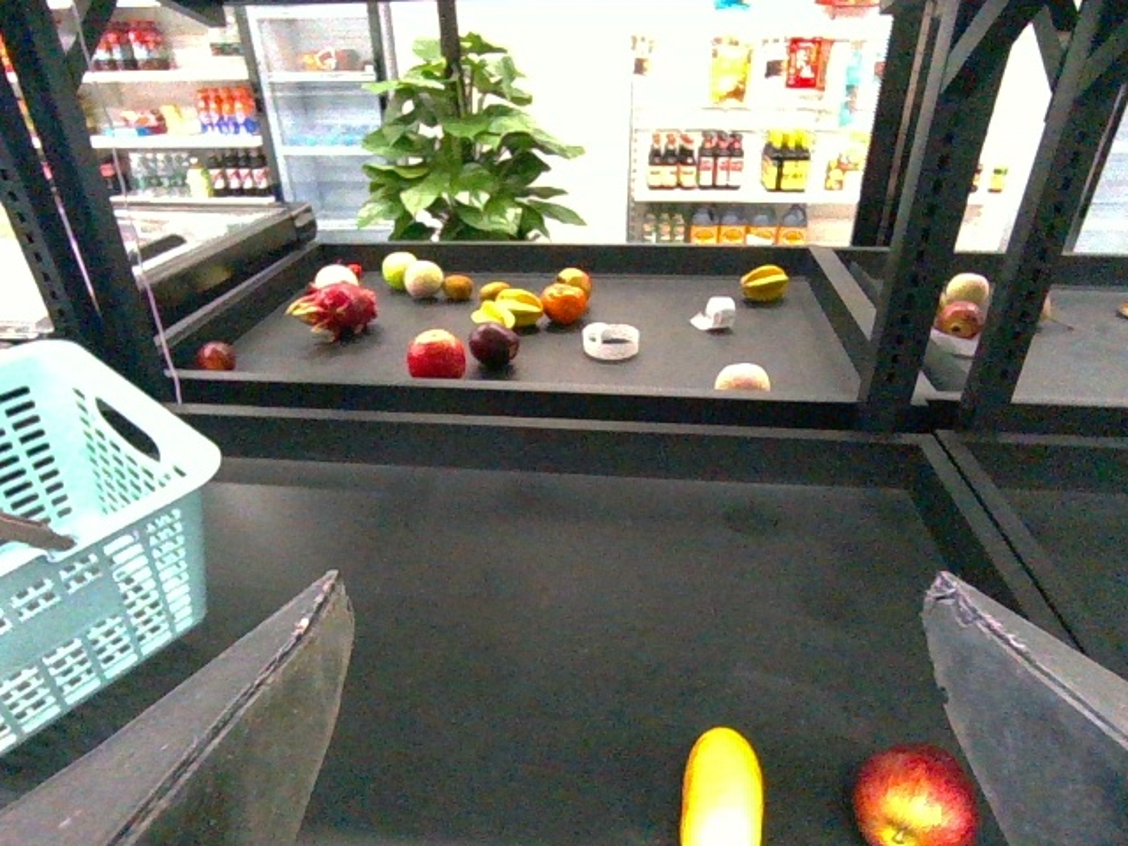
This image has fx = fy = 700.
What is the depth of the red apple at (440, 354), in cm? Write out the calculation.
Actual span ~ 8.6 cm
Endpoints: (408, 354), (464, 354)
Span in pixels = 464 - 408 = 56 px
Distance = focal length * actual span / span in pixels = 700 * 8.6 / 56 = 107.5 cm
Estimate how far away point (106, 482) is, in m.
0.685
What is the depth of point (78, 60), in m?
0.830
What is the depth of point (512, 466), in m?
0.913
